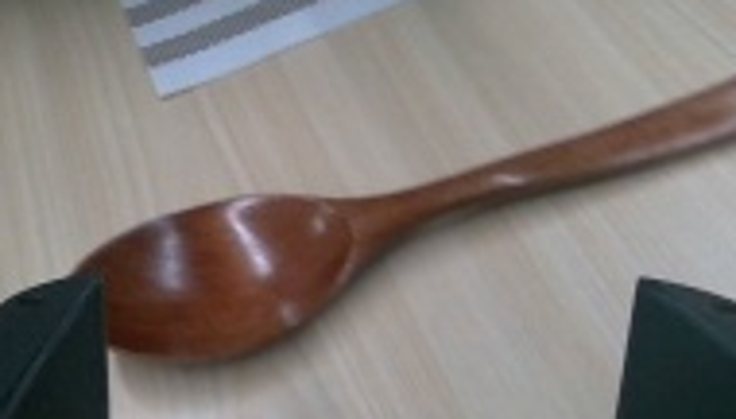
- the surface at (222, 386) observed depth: 0.182 metres
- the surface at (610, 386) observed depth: 0.171 metres
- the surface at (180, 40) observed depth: 0.260 metres
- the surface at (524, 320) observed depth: 0.183 metres
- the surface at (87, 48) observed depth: 0.266 metres
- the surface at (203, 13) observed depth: 0.266 metres
